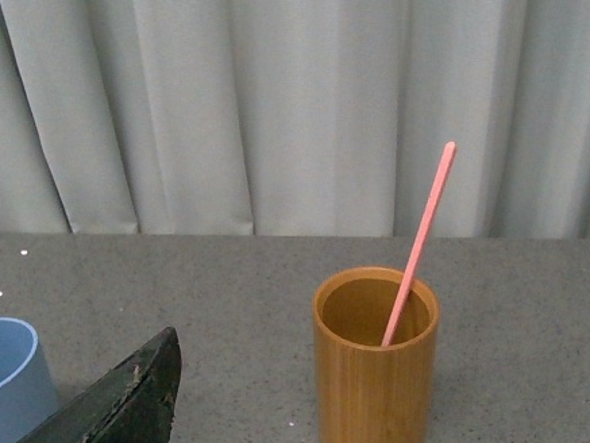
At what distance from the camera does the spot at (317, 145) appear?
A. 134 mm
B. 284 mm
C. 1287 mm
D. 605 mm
D
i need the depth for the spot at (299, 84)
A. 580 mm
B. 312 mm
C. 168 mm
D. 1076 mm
A
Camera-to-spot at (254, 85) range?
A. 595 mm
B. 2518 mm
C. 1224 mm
A
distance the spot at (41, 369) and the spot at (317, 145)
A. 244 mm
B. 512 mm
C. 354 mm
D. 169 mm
C
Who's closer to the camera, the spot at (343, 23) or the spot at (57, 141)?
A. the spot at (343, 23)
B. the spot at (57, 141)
A
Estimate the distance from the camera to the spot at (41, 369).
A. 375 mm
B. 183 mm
A
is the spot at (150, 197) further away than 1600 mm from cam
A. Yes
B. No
B
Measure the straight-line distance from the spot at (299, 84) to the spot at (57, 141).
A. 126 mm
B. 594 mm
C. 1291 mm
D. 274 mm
D
